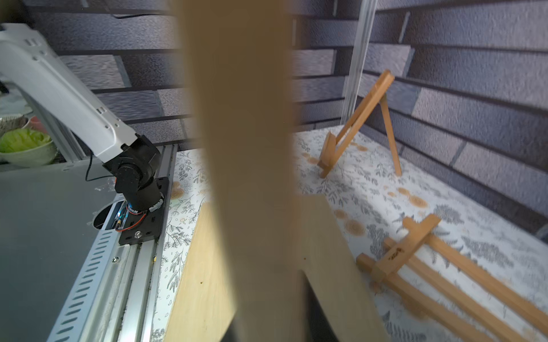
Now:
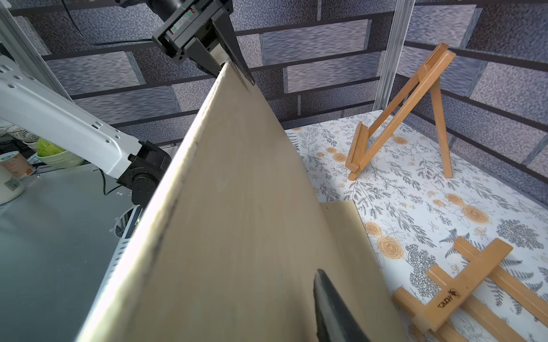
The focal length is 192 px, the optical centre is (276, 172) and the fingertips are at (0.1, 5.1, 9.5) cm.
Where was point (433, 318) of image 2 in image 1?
[384, 267]
